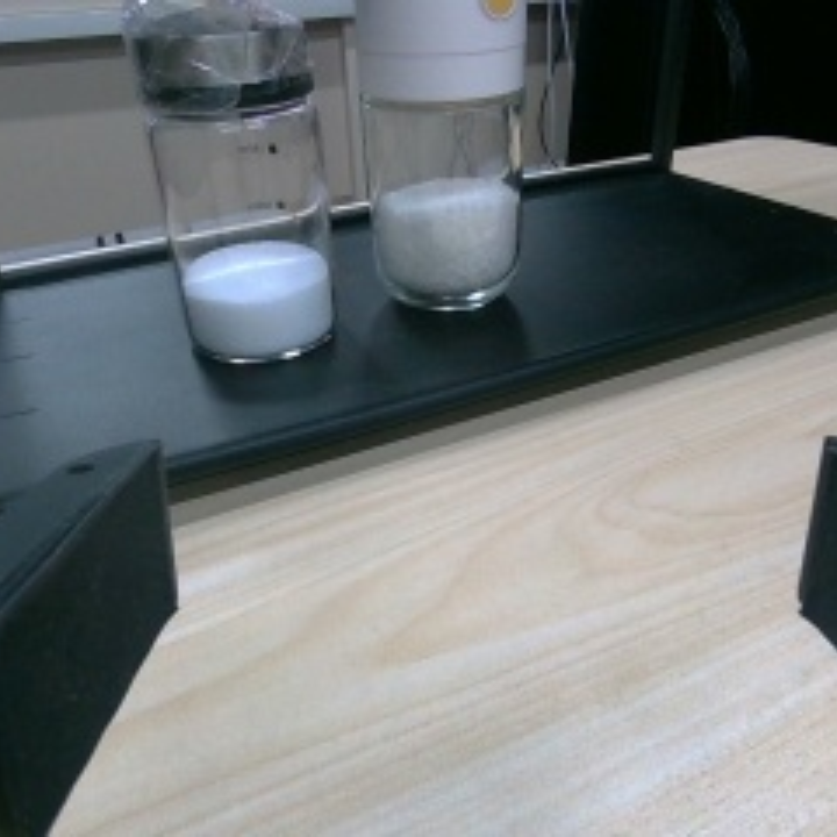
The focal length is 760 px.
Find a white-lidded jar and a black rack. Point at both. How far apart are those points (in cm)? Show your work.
White-lidded jar: pixel (437, 43), depth: about 24.2 cm
Black rack: pixel (667, 259), depth: about 34.7 cm
Offset across the image: about 11.8 cm
Depth offset = 34.7 - 24.2 = 10.5 cm
Distance = sqrt(offset across the image^2 + depth offset^2) = sqrt(11.8^2 + 10.5^2) = 15.8 cm
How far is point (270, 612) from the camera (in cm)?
18.2
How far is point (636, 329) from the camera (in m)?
0.287
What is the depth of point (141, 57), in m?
0.224
